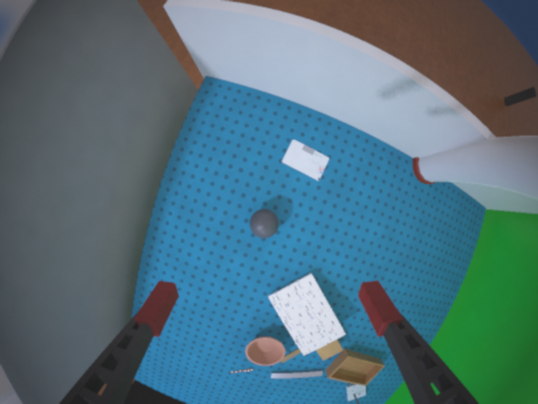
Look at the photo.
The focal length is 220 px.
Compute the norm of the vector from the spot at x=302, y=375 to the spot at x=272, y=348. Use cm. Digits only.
13

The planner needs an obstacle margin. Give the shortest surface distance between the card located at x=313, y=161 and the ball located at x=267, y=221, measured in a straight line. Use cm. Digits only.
10

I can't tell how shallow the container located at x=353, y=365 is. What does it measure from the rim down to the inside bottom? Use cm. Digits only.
3

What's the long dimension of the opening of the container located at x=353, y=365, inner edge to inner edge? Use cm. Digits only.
13

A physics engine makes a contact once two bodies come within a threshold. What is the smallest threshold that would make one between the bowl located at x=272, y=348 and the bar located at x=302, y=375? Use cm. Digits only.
6

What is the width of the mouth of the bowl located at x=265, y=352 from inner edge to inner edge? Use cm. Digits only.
8

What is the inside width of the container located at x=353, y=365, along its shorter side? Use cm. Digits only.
8

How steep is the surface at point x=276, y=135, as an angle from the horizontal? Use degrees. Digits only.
0

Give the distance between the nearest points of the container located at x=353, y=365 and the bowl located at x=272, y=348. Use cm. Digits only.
15

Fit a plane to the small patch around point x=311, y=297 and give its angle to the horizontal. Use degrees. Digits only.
15

